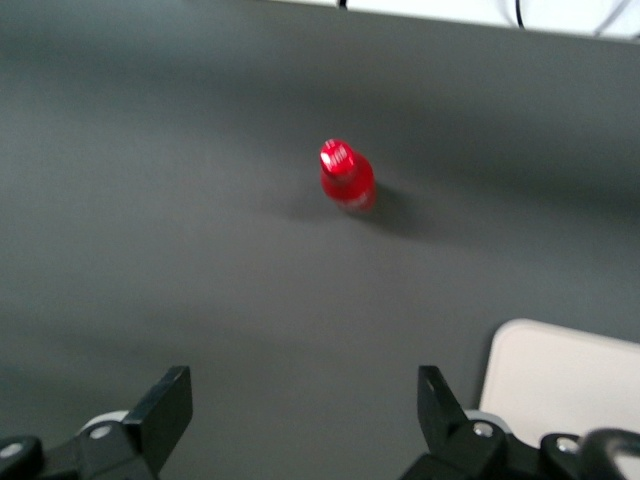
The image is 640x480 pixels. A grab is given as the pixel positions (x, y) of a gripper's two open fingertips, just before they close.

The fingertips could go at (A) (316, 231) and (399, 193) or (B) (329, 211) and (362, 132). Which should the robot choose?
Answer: B

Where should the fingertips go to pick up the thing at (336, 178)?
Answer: [[312, 182], [373, 164]]

